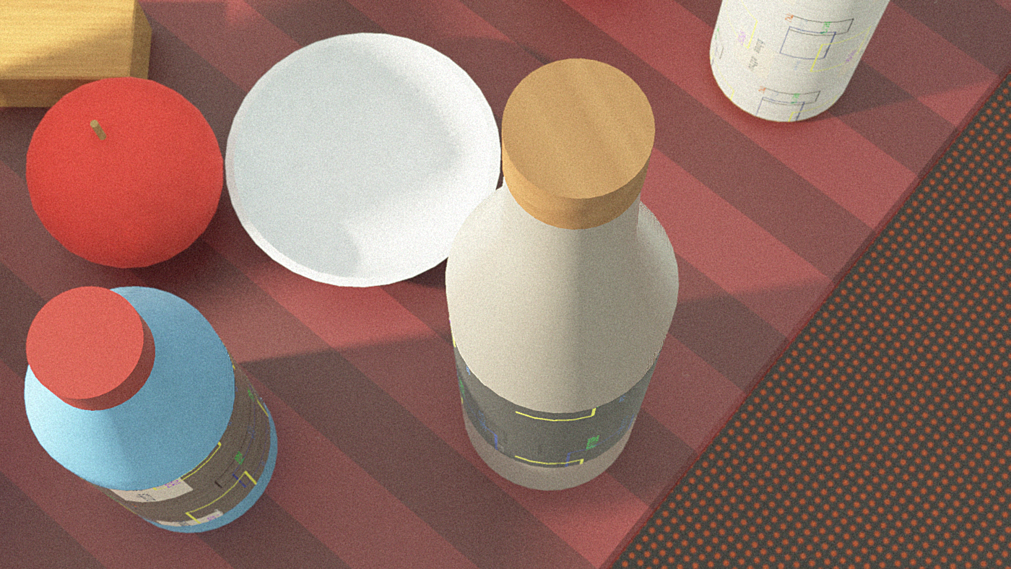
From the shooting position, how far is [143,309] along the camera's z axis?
1.293ft

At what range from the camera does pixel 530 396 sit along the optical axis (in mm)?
369

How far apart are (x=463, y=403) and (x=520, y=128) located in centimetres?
18.5

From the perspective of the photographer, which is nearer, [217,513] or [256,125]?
[217,513]

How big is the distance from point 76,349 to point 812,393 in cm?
87.1

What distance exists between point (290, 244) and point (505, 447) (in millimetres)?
116

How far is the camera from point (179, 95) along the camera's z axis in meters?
0.491

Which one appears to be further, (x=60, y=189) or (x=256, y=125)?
(x=256, y=125)

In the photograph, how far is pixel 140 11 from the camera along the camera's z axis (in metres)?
0.529

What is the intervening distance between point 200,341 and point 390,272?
0.104 meters

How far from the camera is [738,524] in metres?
1.125

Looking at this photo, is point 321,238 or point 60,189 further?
point 321,238

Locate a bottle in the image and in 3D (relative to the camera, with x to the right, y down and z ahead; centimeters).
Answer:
(562, 281), at (1.3, -0.1, 32.2)

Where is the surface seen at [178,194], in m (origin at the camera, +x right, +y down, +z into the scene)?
(-0.108, -0.030, 0.474)

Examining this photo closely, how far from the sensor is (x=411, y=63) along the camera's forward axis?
519 mm

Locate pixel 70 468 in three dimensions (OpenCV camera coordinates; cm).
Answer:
(-12.1, 5.1, 39.8)

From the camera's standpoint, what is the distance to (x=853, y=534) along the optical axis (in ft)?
3.680

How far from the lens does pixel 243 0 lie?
0.550 meters
